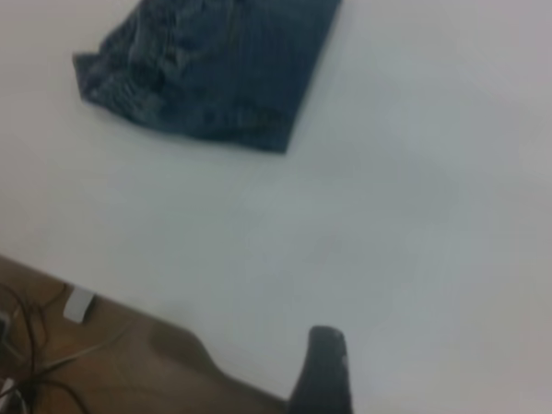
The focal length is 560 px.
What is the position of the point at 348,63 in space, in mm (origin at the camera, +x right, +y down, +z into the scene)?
(81, -161, 631)

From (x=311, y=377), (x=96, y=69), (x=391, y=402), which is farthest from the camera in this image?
(x=96, y=69)

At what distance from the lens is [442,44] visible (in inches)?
24.27

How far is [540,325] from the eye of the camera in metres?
0.48

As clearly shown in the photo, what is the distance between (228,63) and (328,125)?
5.60 inches

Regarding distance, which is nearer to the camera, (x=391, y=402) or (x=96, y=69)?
(x=391, y=402)

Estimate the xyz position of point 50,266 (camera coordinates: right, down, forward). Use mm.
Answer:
(-241, 63, 602)

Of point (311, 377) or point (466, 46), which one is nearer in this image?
point (311, 377)

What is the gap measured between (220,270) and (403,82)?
280 millimetres

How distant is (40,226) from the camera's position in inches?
24.59

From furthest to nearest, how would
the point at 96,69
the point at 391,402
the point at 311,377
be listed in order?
the point at 96,69
the point at 391,402
the point at 311,377

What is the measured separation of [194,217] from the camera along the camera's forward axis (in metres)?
0.59

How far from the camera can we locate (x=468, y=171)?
0.55 m

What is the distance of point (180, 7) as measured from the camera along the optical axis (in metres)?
0.69

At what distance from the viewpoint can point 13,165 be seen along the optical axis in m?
0.67

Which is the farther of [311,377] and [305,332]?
[305,332]

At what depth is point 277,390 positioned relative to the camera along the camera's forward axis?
0.51 metres

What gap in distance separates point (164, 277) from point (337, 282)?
6.95 inches

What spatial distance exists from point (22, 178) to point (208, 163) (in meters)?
0.22

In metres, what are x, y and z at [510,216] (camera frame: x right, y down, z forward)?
(0.220, 0.009, 0.527)

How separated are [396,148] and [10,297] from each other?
43.6 centimetres

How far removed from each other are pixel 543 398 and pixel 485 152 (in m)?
0.23

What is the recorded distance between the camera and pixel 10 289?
23.78 inches
